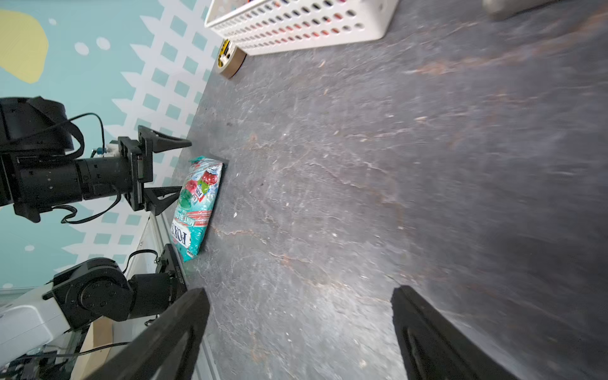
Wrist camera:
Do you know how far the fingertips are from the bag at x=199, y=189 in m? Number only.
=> 0.318
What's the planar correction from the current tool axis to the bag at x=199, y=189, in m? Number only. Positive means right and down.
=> [-0.172, 0.080]
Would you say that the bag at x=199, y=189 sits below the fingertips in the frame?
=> no
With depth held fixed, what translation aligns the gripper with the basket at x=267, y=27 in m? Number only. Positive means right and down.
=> [-0.043, -0.133]
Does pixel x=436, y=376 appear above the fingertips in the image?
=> no
